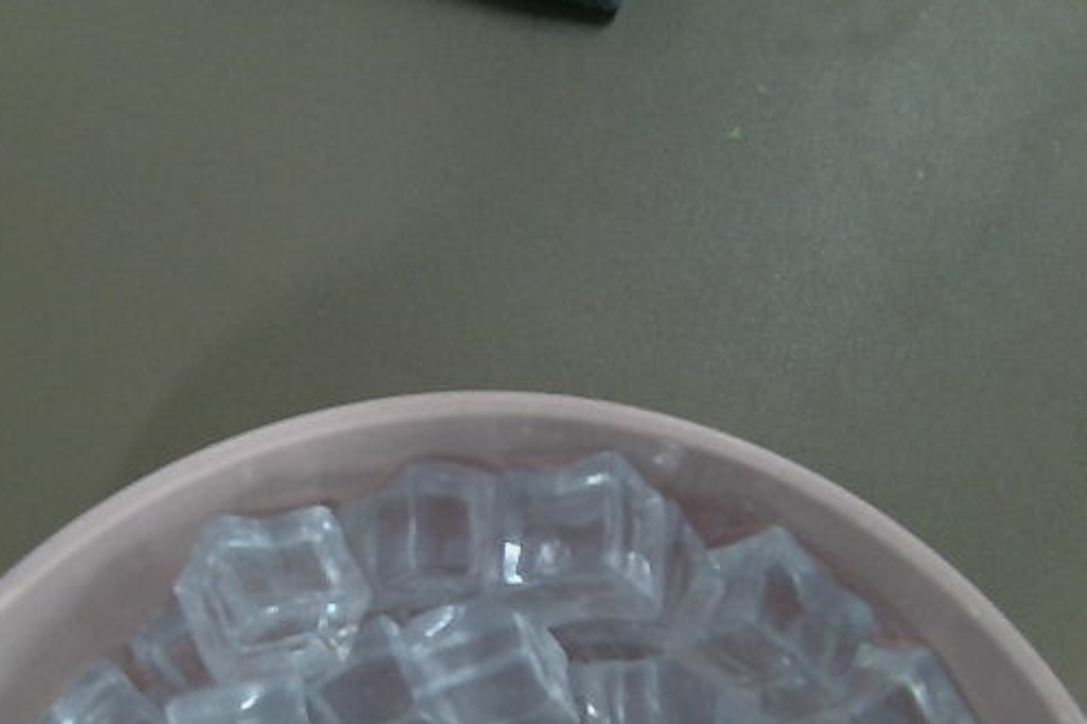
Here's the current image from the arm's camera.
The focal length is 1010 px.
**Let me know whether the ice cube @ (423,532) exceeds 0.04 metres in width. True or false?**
False

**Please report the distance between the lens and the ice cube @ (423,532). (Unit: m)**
0.173 metres

